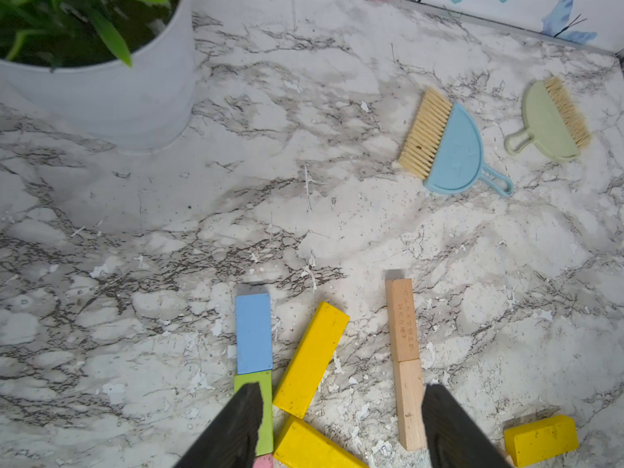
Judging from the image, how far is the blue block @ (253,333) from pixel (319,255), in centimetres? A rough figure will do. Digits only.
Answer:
9
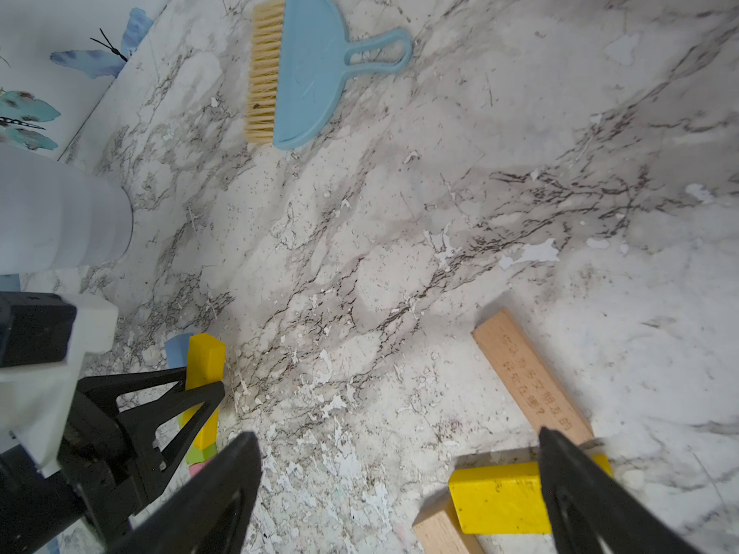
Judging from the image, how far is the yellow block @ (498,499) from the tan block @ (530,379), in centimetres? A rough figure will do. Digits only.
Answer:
7
